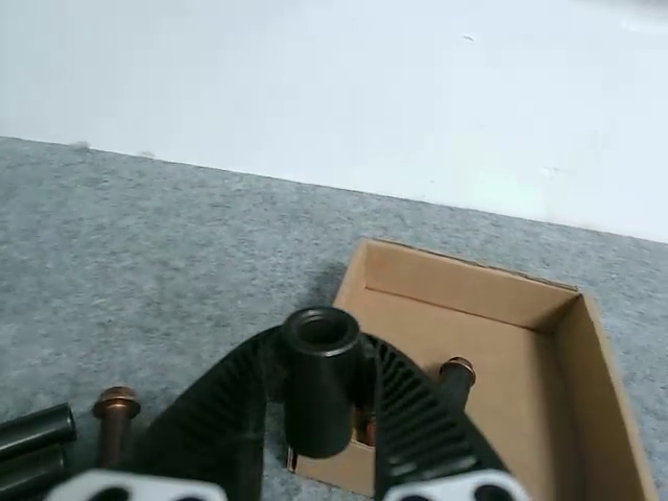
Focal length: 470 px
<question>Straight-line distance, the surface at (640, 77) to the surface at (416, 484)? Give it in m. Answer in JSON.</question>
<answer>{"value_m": 0.442}</answer>
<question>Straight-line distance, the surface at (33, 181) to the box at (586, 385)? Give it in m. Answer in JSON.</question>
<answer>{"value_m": 0.433}</answer>
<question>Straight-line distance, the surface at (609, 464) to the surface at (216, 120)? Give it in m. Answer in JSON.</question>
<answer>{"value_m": 0.391}</answer>
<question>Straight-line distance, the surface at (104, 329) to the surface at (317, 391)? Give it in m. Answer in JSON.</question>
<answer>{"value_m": 0.206}</answer>
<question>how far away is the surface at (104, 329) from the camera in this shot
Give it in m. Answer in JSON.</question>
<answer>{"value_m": 0.272}</answer>
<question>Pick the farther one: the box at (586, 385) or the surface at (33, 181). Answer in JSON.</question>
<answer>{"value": "surface at (33, 181)"}</answer>
